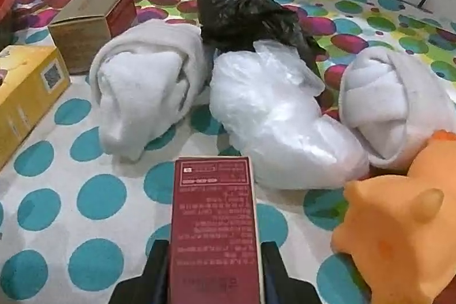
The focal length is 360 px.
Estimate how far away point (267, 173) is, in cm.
14.3
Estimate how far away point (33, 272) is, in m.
0.134
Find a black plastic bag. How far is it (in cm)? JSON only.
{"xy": [249, 14], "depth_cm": 17.1}
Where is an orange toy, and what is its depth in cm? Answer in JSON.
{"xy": [433, 219], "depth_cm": 8.5}
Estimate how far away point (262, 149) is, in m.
0.137
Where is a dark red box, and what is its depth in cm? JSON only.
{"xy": [215, 248], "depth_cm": 10.6}
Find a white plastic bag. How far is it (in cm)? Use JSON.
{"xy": [278, 121], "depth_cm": 13.6}
